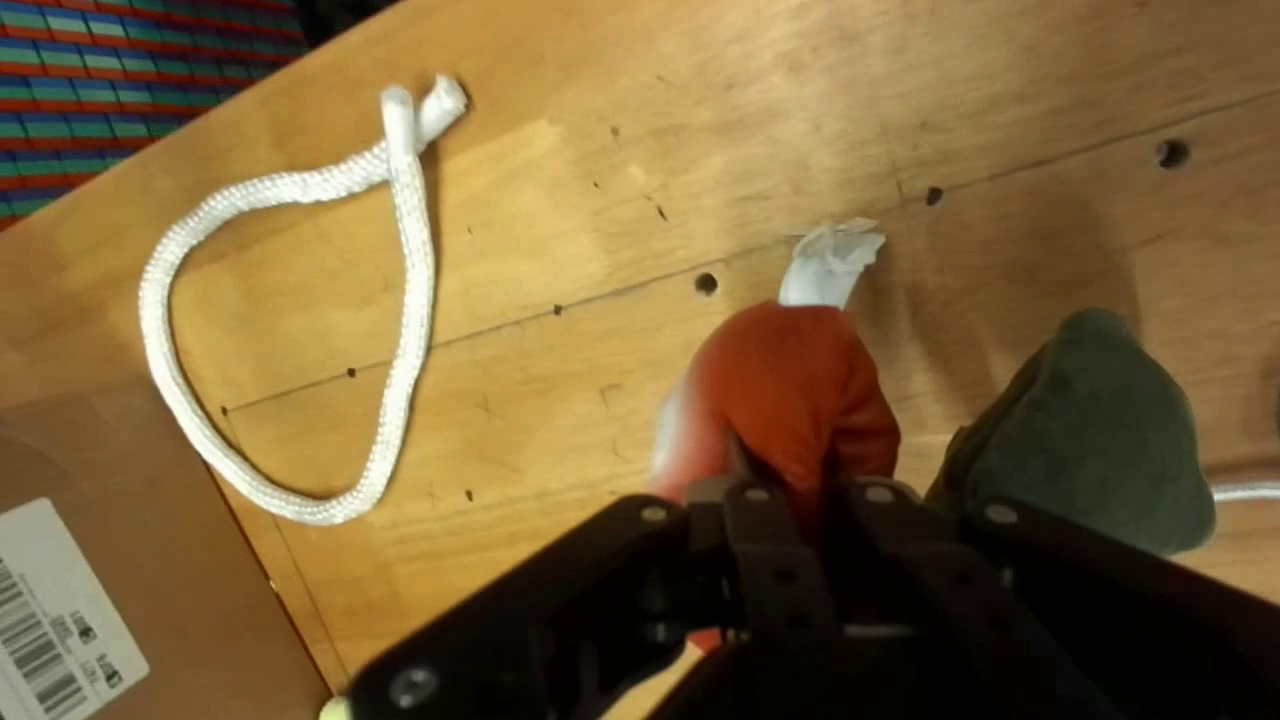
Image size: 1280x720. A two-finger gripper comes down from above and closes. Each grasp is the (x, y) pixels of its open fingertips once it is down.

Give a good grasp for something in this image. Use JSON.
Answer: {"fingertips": [[197, 165], [258, 255]]}

